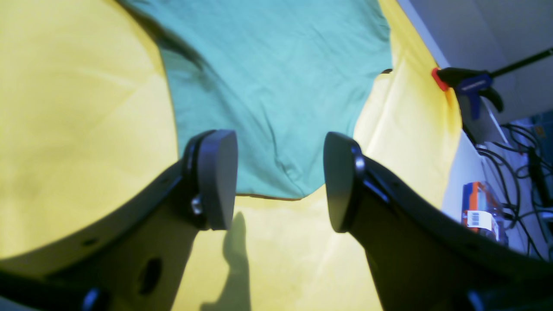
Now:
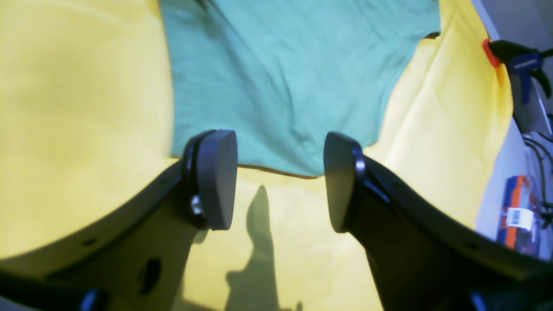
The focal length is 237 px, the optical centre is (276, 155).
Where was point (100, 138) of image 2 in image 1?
[121, 181]
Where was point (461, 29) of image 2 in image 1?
[411, 62]
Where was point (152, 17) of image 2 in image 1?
[158, 78]
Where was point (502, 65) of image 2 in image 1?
[450, 88]
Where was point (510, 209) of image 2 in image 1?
[469, 212]
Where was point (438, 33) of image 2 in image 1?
[391, 68]
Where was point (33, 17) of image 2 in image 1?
[64, 87]
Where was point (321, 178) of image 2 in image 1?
[303, 199]
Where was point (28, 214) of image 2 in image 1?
hidden
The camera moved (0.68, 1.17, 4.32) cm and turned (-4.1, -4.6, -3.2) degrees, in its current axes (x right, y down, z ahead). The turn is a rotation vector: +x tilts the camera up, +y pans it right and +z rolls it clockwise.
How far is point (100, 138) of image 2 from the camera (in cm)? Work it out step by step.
Match in image 1: (121, 181)
Lens distortion: small
With the camera's turn undone = (121, 181) rotated by (4.1, 4.6, 3.2) degrees = (147, 155)
Disparity in x = 147 - 100 = 47 px
Pixels from centre = 147 - 276 = -129 px
Depth = (focal length * move right - pixels from centre * move ahead) / disparity = (237 * 0.68 - (-129) * 4.32) / 47 = (161.16 - (-557.28)) / 47 = 718.44 / 47 = 15.3 cm
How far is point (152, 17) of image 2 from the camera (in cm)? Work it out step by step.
Match in image 1: (158, 78)
Lens distortion: small
With the camera's turn undone = (158, 78) rotated by (4.1, 4.6, 3.2) degrees = (183, 56)
Disparity in y = 56 - 17 = 39 px
Pixels from centre = 56 - 155 = -99 px
Depth = (focal length * move down - pixels from centre * move ahead) / disparity = (237 * 1.17 - (-99) * 4.32) / 39 = (277.29 - (-427.68)) / 39 = 704.97 / 39 = 18.1 cm
